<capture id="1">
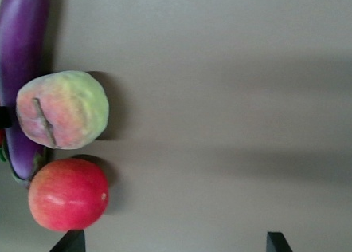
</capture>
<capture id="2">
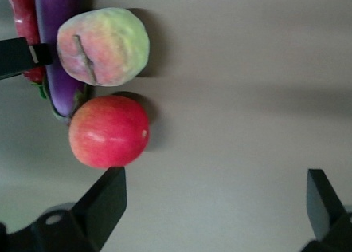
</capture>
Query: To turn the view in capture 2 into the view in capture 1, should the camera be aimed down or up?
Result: Up
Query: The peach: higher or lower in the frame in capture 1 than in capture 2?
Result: Lower
